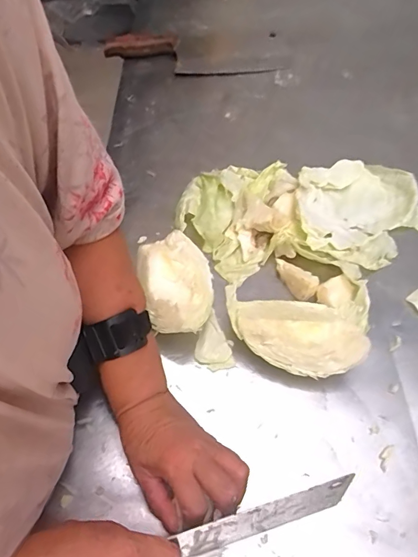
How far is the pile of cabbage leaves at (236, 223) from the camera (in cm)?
52.5
